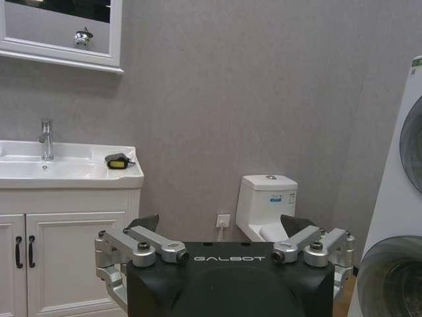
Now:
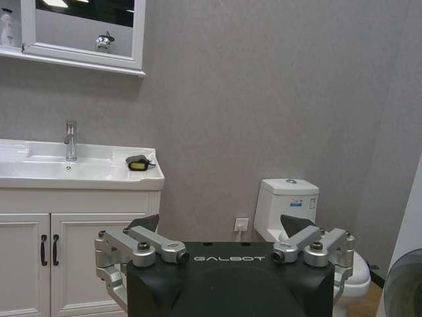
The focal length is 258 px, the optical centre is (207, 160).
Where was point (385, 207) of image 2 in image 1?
[360, 200]
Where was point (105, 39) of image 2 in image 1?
[84, 36]
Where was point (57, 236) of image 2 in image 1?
[32, 237]
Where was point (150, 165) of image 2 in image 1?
[129, 163]
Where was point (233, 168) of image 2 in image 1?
[214, 165]
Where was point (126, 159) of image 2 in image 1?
[106, 157]
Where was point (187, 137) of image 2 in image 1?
[167, 135]
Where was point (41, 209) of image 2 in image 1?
[16, 209]
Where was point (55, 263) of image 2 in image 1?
[31, 265]
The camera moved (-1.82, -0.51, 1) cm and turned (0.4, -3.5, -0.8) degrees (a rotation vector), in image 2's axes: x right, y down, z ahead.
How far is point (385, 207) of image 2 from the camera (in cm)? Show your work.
Same point in image 1: (360, 200)
Lens distortion: small
Without the rotation = (360, 200) rotated by (-0.4, 3.5, 0.8) degrees = (382, 206)
Shift in x = 382 - 385 = -3 px, too small to triangulate
Depth ≈ 181.0 cm
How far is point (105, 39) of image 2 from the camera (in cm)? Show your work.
Same point in image 1: (84, 36)
Lens distortion: small
Without the rotation = (84, 36) rotated by (-0.4, 3.5, 0.8) degrees = (105, 40)
Shift in y = 40 - 39 = 1 px, too small to triangulate
Depth ≈ 114.8 cm
